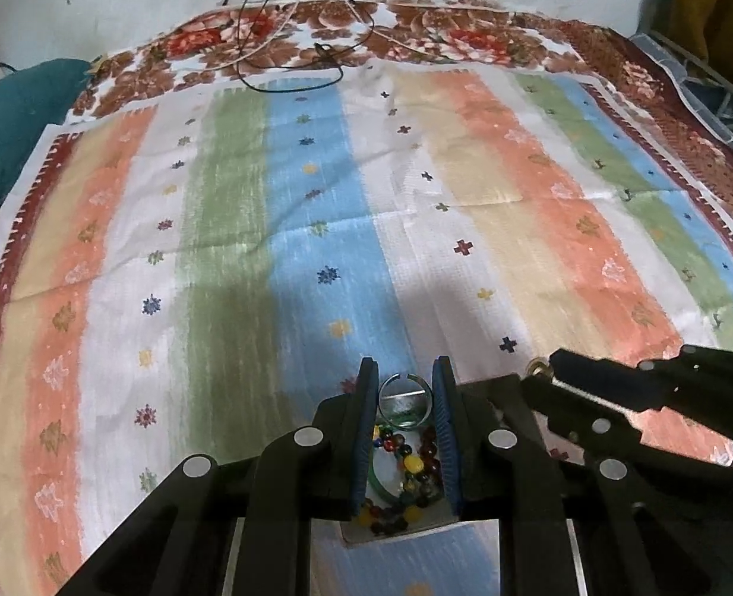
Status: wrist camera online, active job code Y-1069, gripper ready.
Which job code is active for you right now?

The active job code is Y-1069.

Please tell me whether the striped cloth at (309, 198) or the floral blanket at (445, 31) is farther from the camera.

the floral blanket

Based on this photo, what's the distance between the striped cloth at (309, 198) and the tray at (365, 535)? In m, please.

0.348 m

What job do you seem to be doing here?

Handling a ring over a container of jewellery

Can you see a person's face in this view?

No, there is no face in view.

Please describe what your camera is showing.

Black gripper jaws hold a silvery ring above a small container of beads and bangle-like items, on a colourful striped cloth with a floral fabric and cables behind it.

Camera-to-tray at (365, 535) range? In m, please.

0.226 m

